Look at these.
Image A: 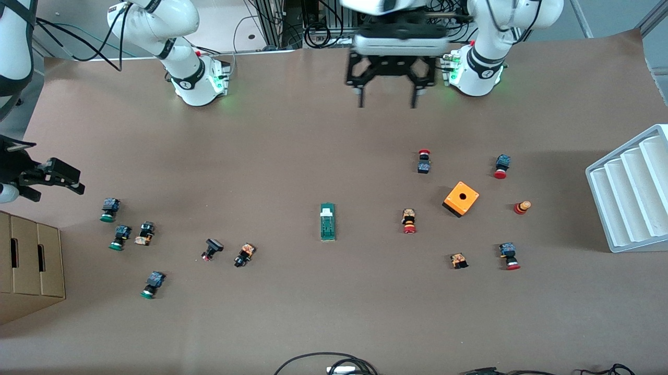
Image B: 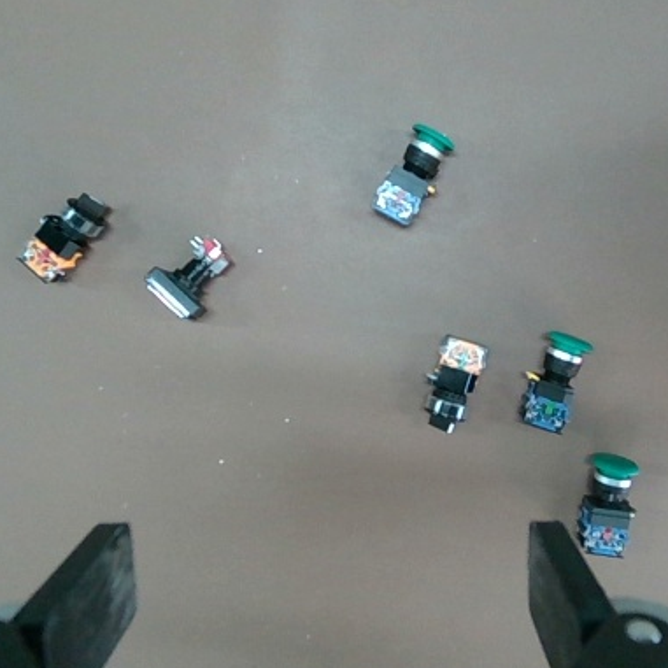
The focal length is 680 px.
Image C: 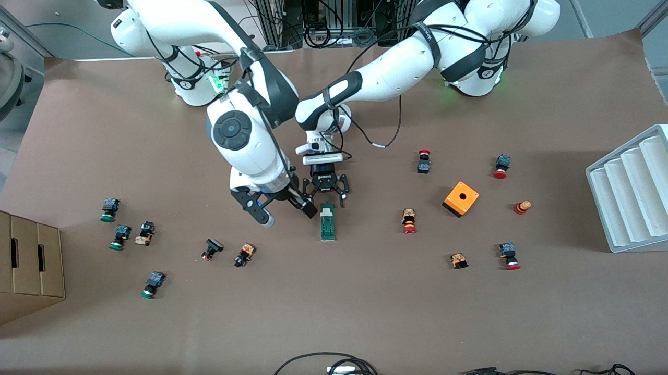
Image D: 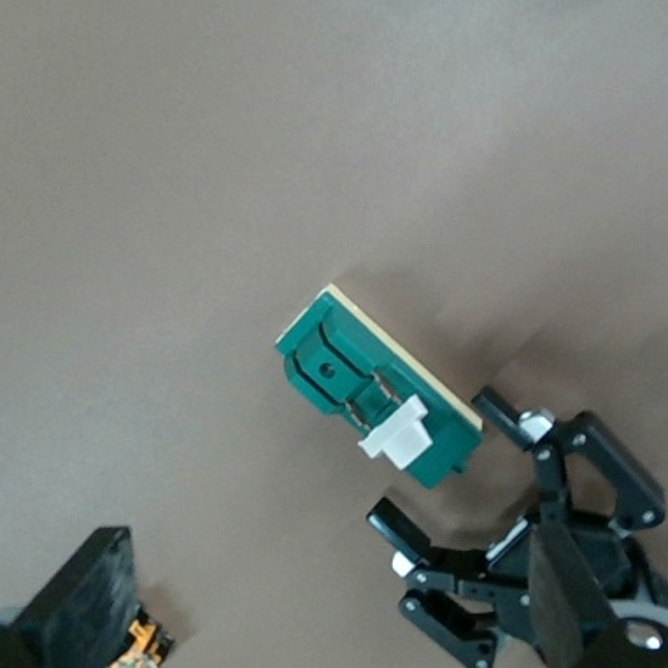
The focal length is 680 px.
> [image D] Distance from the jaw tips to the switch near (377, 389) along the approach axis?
7.8in in the pointing direction.
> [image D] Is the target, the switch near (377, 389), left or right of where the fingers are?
I'd say right.
